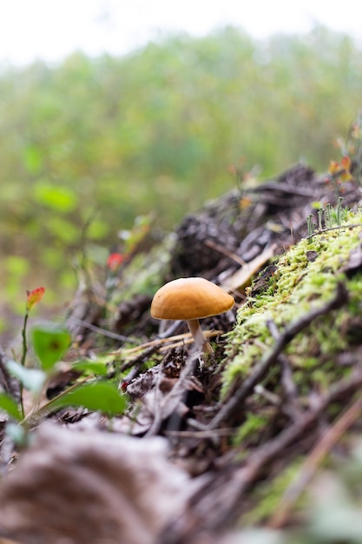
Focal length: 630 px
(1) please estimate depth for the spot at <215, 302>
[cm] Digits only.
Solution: 29.9
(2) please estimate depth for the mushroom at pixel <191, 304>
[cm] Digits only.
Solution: 29.8
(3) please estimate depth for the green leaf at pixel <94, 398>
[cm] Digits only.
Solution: 24.0
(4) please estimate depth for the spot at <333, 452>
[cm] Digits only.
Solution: 19.9
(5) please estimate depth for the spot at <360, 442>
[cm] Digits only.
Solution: 19.8
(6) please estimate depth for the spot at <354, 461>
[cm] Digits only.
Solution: 19.3
